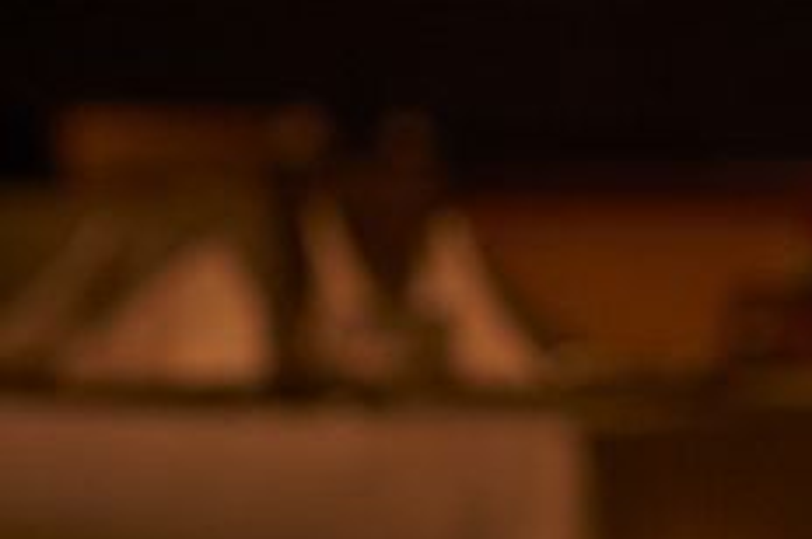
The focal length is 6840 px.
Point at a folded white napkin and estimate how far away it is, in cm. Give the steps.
Location: (176, 327)
Edges: (50, 362), (267, 306)
Span in the image = √((267 - 50)² + (362 - 306)²) = 224 px
Actual span ≈ 14.3 cm
Depth = focal length × actual span / span in the image = 6840 × 14.3 / 224 = 436.7 cm
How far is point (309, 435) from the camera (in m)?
3.551
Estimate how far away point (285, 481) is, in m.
3.528
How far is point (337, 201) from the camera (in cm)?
459.5
